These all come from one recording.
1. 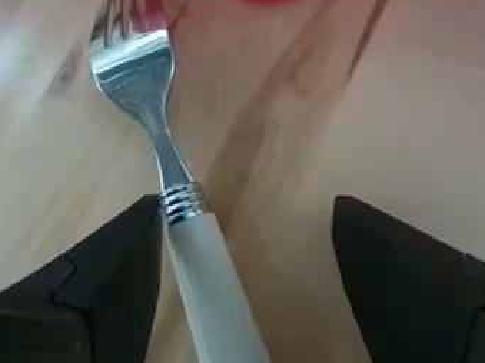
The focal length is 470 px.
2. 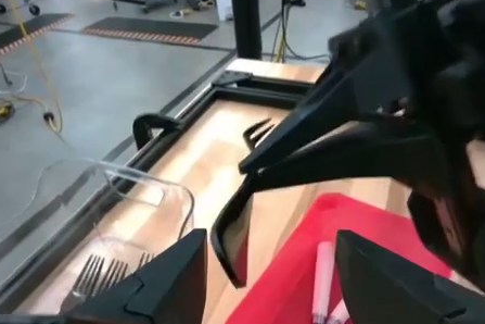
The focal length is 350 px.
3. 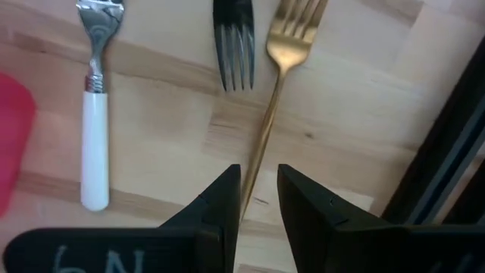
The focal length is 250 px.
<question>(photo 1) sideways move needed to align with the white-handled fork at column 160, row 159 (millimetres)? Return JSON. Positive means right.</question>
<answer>{"right_mm": -23}</answer>
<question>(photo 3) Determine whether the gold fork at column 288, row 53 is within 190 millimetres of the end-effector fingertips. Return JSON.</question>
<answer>{"result": true}</answer>
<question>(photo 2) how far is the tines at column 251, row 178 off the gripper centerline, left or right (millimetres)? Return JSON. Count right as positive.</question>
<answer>{"right_mm": -6}</answer>
